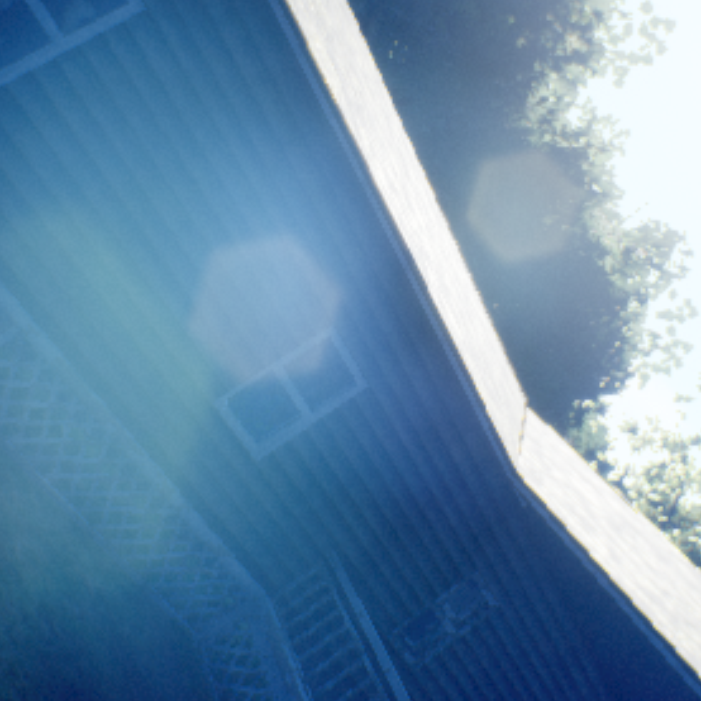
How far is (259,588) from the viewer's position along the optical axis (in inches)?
426

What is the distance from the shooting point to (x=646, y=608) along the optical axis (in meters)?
8.17

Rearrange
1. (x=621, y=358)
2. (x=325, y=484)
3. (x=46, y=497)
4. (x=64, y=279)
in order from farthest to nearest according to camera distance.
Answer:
(x=621, y=358) → (x=325, y=484) → (x=46, y=497) → (x=64, y=279)

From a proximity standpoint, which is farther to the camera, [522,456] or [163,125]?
[522,456]

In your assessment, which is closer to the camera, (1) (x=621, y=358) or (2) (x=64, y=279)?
(2) (x=64, y=279)

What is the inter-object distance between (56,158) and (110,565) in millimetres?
4757

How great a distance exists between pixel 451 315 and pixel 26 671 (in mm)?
5311

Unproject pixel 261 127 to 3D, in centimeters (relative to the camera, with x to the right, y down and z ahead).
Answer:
(-88, -229, 807)

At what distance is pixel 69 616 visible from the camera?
8102 mm

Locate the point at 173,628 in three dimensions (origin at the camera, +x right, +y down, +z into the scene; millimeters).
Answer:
(-2102, 3303, 10582)

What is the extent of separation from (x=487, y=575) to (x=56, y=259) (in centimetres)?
791

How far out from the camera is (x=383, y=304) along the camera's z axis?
9.60 metres

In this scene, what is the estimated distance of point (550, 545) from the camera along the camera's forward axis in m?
11.1

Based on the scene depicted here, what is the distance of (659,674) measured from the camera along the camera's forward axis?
9.31 meters

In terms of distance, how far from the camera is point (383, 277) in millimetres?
9420

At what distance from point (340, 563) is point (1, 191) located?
20.3 ft

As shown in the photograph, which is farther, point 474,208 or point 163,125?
point 474,208

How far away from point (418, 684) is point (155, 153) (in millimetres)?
9226

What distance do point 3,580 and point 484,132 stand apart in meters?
37.6

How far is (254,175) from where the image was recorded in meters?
8.29

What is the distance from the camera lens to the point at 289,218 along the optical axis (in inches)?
341

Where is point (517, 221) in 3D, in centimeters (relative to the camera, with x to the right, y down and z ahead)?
(898, -700, 4200)

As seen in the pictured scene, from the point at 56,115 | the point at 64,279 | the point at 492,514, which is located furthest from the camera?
the point at 492,514
